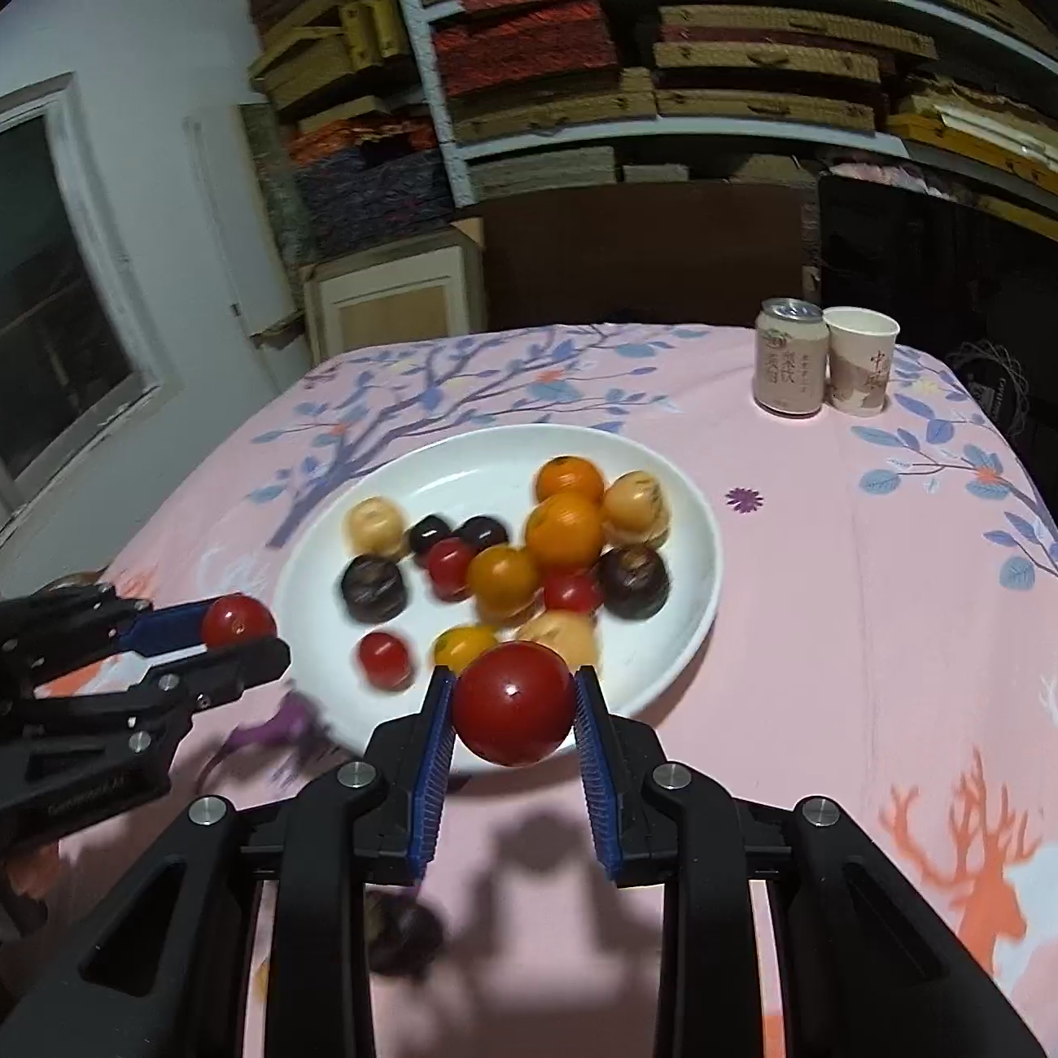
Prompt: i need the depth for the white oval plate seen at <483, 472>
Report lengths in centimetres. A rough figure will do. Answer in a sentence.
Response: The camera sees the white oval plate seen at <483, 472> at a depth of 37 cm.

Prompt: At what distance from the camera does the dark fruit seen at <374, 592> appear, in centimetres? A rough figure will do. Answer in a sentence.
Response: The camera is separated from the dark fruit seen at <374, 592> by 28 cm.

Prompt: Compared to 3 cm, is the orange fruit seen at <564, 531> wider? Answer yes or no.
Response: yes

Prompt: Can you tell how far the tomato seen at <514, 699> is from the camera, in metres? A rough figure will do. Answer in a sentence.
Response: From the lens, the tomato seen at <514, 699> is about 0.11 m away.

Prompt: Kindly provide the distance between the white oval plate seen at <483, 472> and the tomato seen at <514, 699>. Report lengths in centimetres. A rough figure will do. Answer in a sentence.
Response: As the crow flies, the white oval plate seen at <483, 472> to the tomato seen at <514, 699> is 28 cm.

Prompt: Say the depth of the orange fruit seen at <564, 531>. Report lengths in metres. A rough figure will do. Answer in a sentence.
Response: The range from the camera to the orange fruit seen at <564, 531> is 0.26 m.

